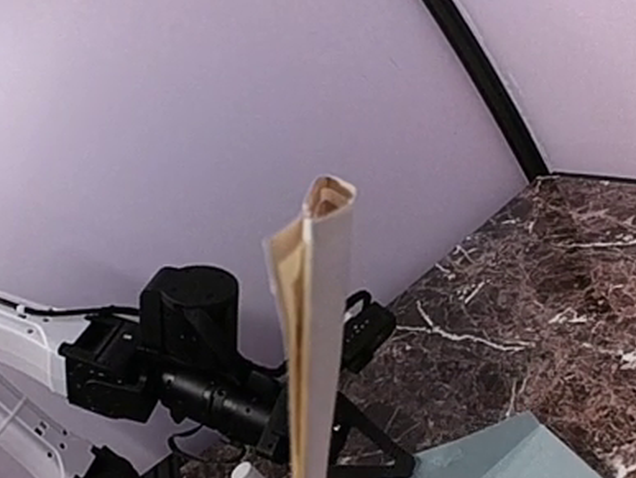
Comparing the spot at pixel column 211, row 32 with the spot at pixel column 470, row 137, the object at greater depth is the spot at pixel column 470, row 137.
The 3D distance between the spot at pixel column 383, row 155 and the spot at pixel column 211, row 32 comes to 30.2 cm.
When the spot at pixel column 101, row 293 and the spot at pixel column 628, row 12 are compared by distance to the camera, the closer is the spot at pixel column 628, row 12.
Seen from the camera, the spot at pixel column 248, row 268 lies at a depth of 78.0 cm.
Looking through the camera, the spot at pixel column 469, row 105 is about 85.1 cm away.
The distance from the camera to the spot at pixel column 383, row 155 is 81.6 cm.
Measured point to point, the spot at pixel column 469, row 105 and the spot at pixel column 248, row 268 are 42.3 cm apart.
Going straight from the spot at pixel column 628, row 12 to the spot at pixel column 101, row 293 covers 74.0 cm.
